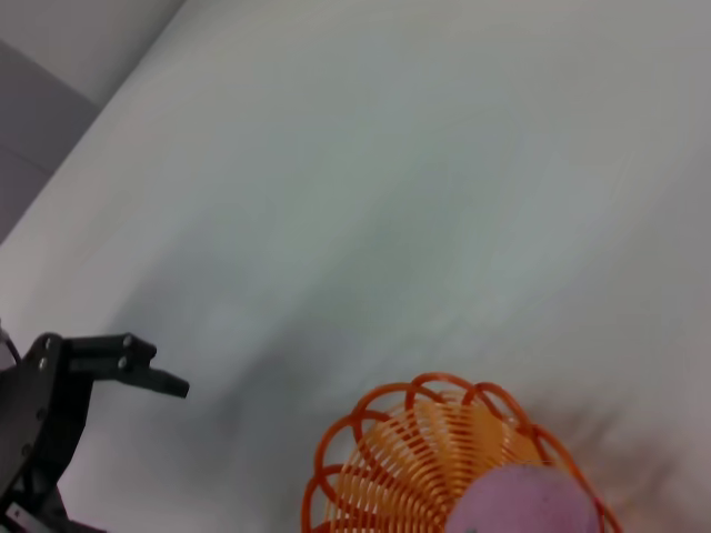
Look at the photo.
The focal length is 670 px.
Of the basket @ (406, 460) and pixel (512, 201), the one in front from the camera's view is the basket @ (406, 460).
